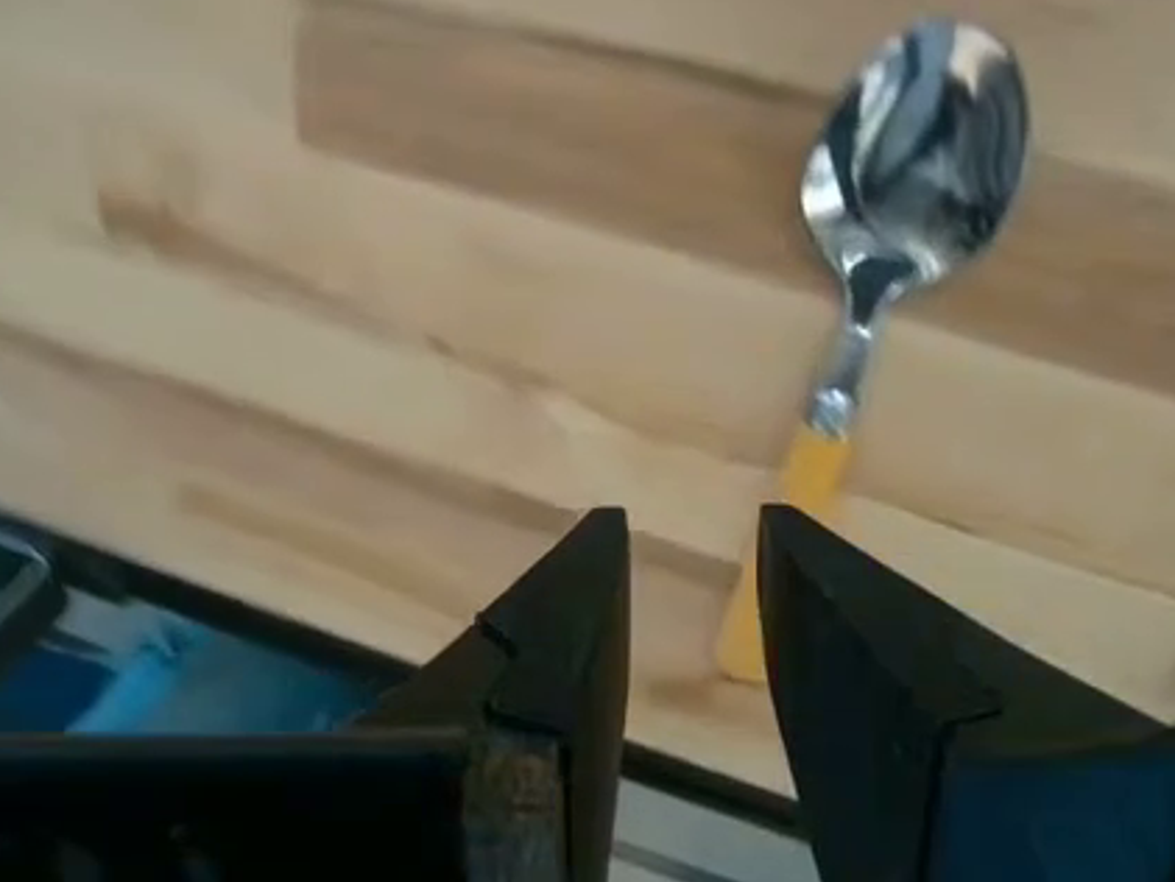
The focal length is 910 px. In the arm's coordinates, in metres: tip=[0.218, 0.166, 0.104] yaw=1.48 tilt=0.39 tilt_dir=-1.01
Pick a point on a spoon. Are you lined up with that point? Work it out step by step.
Spoon: at (914, 166)
Spot straight below the gripper: (821, 212)
Offset right in the image ≈ 0.017 m
Offset up in the image ≈ 0.013 m
Image right, in the arm's axes = (cos(yaw), sin(yaw)) = (cos(1.48), sin(1.48)) = (0.091, 0.996)
Image up, in the arm's axes = (-sin(yaw), cos(yaw)) = (-0.996, 0.091)
Move = offset right * image right + offset up * image up = 0.017 * (0.091, 0.996) + 0.013 * (-0.996, 0.091) = (-0.011, 0.018) m
Goal = tip + move = (0.218, 0.166) + (-0.011, 0.018) = (0.207, 0.184) m
Length of the move = sqrt((-0.011)^2 + 0.018^2) = 0.021 m
Lined up (within 0.02 m)? 0.021 >= 0.02, so no
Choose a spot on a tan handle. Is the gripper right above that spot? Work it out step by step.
Tan handle: at (819, 453)
Spot straight below the gripper: (821, 212)
Offset right in the image ≈ 0.008 m
Offset up in the image ≈ -0.065 m
Image right, in the arm's axes = (cos(yaw), sin(yaw)) = (cos(1.48), sin(1.48)) = (0.091, 0.996)
Image up, in the arm's axes = (-sin(yaw), cos(yaw)) = (-0.996, 0.091)
Move = offset right * image right + offset up * image up = 0.008 * (0.091, 0.996) + (-0.065) * (-0.996, 0.091) = (0.065, 0.002) m
Goal = tip + move = (0.218, 0.166) + (0.065, 0.002) = (0.283, 0.168) m
Length of the move = sqrt(0.065^2 + 0.002^2) = 0.065 m
Lined up (within 0.02 m)? 0.065 >= 0.02, so no
